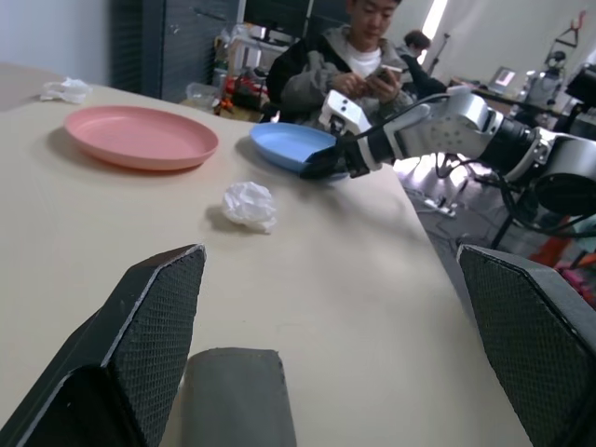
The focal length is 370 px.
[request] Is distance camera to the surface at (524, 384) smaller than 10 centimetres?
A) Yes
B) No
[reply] A
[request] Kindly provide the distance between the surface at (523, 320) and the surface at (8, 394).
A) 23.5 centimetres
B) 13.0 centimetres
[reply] A
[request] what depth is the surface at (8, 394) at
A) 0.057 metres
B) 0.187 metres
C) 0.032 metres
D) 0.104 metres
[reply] B
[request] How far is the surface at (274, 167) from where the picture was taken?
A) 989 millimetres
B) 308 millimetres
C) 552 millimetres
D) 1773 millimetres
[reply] C
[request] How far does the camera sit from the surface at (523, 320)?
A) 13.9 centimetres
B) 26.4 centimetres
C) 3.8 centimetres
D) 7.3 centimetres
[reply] D
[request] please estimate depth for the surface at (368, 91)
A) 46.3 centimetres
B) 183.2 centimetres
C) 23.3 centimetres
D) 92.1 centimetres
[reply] D
